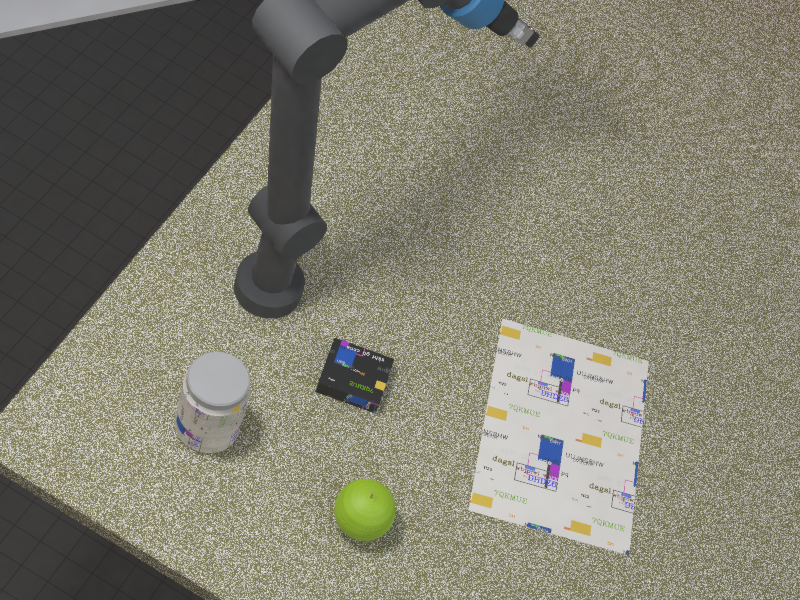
Q: How far do you reckon point 302,135 is from the box located at 354,375? Give it in cm. Roughly is fine. Format: JSON
A: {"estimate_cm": 38}
Q: How far away does the jar located at 212,402 sit from the point where this was shot? Give it in cm. Roughly is fine. Format: JSON
A: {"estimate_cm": 169}
Q: When you look at this picture and think about how far things are from the camera, which would you say is nearer, point 325,134 or point 277,257? Format: JSON
A: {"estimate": "point 277,257"}
Q: Work out how far the box located at 354,375 is from the camera's viewpoint. Give it in cm. Roughly is fine. Format: JSON
A: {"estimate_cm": 186}
